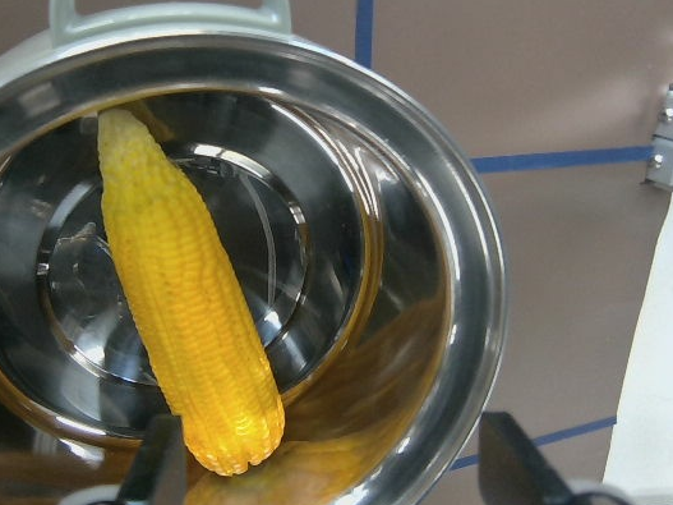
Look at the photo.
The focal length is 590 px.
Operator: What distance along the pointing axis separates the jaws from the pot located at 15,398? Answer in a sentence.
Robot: The remaining forward travel before the fingers are even with the pot located at 15,398 is 10.6 cm.
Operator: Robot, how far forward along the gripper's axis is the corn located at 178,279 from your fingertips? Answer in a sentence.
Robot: For the fingertips to be even with the corn located at 178,279, the arm must advance 8.3 cm.
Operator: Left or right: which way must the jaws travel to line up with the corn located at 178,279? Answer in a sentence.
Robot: To grasp the corn located at 178,279, the jaws have to slide left.
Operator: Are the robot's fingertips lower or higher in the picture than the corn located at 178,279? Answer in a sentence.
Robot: The robot's fingertips are lower in the picture.
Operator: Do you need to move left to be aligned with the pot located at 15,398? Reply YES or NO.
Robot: YES
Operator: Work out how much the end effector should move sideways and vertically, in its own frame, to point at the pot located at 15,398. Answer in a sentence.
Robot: The sideways and vertical offset from the gripper's axis to the pot located at 15,398 is 13.4 cm to the left and 3.3 cm down.
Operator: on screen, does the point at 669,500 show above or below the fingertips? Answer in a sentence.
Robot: In the image, the point at 669,500 is below the fingertips.
